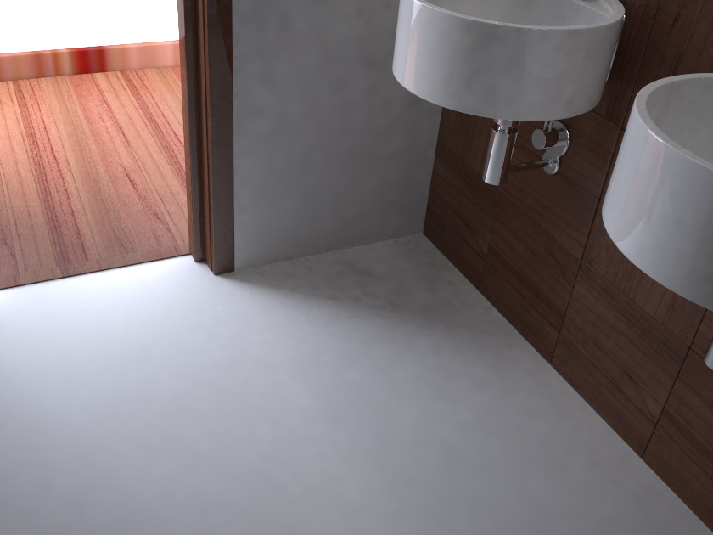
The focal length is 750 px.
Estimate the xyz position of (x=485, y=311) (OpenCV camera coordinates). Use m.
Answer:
(0.34, 0.12, 2.04)

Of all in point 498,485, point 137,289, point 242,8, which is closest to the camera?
point 498,485

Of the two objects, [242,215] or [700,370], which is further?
[242,215]

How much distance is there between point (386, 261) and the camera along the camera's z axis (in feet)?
7.18

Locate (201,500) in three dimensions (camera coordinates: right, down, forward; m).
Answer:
(-0.30, 0.45, 1.47)

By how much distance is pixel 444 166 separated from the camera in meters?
2.14

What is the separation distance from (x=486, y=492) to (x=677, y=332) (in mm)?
492

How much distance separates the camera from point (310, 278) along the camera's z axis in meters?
2.09

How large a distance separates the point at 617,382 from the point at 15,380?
4.39 feet

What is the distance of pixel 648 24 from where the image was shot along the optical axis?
55.2 inches

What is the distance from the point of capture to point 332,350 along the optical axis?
1.85 metres

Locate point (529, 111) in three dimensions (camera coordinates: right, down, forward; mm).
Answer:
(305, -275, 1333)

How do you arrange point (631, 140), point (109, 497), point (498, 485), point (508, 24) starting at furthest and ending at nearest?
point (498, 485)
point (109, 497)
point (508, 24)
point (631, 140)

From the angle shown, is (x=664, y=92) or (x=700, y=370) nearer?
(x=664, y=92)

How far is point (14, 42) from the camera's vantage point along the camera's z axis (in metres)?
2.97

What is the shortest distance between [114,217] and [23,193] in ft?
1.08

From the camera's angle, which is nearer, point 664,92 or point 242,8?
point 664,92

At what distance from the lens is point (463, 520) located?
148cm

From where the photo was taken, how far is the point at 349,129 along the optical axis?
6.54 feet

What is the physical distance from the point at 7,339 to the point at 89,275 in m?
0.30

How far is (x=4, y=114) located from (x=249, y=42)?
58.7 inches

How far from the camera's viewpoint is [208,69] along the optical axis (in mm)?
1726

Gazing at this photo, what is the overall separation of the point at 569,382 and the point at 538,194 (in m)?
0.45
